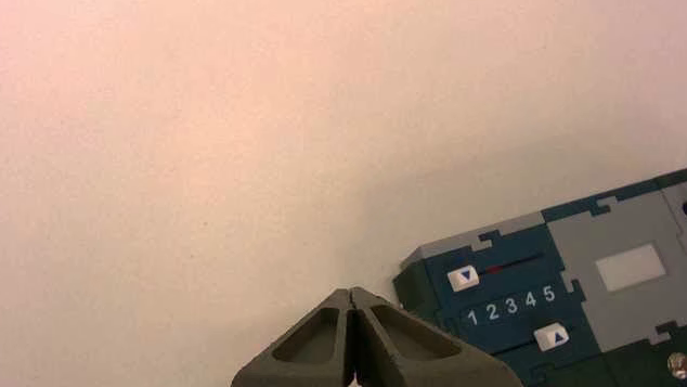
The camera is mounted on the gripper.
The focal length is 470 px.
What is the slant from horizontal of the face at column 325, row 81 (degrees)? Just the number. 0
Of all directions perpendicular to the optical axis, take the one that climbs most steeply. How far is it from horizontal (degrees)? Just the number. 19
